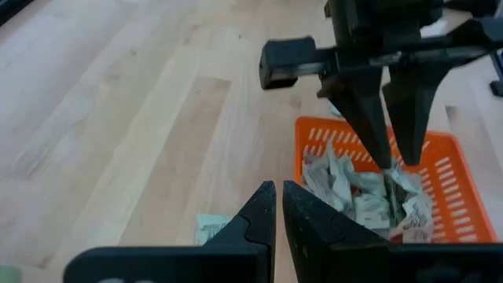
Query: how far r the fingers from the bin at (315, 135)
In cm, please. No need to be exact. Leave out the unit.
Result: 15
